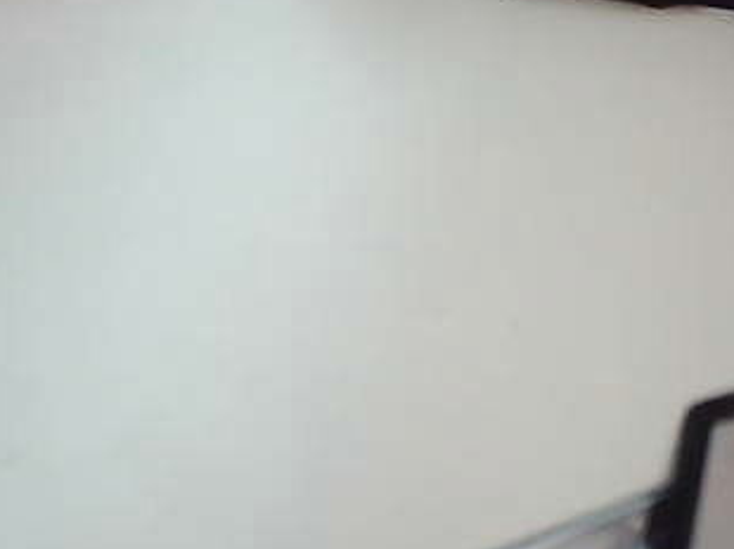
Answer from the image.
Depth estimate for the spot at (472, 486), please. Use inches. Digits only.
12
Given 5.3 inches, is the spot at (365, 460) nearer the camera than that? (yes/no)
no
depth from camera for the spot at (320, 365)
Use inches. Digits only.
13
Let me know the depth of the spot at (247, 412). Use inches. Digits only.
12
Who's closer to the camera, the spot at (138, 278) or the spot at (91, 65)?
spot at (138, 278)
